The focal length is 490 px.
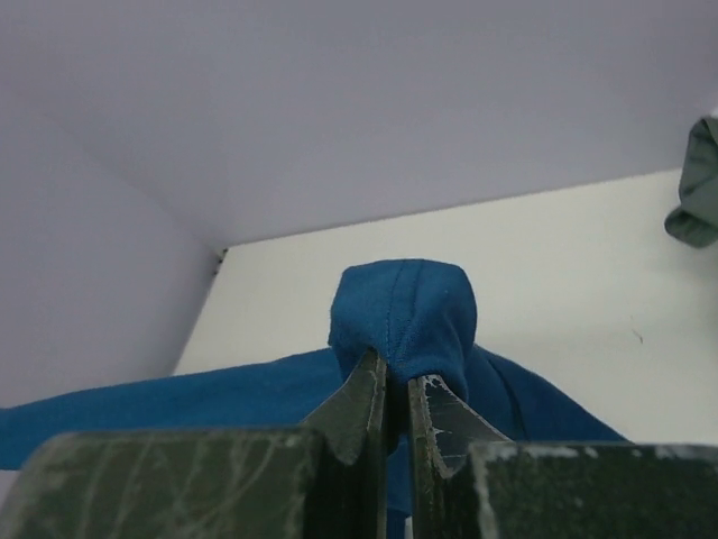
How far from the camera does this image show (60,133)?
0.868 metres

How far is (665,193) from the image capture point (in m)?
0.606

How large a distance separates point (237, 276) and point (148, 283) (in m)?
0.164

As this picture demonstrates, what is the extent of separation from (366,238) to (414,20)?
0.389 m

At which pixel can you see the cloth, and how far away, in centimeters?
(404, 309), 13.6 centimeters

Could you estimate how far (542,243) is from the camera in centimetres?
66.7

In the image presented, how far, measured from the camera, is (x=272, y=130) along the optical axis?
751mm

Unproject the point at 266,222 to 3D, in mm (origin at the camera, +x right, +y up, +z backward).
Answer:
(-177, 90, -969)

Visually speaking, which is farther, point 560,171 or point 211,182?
point 211,182

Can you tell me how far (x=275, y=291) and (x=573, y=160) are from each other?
0.553 meters

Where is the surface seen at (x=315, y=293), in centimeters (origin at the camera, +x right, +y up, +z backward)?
(-7.2, -4.2, -85.2)

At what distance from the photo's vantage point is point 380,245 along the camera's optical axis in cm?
83.2

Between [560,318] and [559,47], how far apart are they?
0.319m

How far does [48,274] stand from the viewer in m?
0.832

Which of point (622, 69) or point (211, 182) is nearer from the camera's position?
point (622, 69)

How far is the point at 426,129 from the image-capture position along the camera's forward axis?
676 mm

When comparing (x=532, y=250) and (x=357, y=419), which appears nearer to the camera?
(x=357, y=419)

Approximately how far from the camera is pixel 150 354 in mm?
967
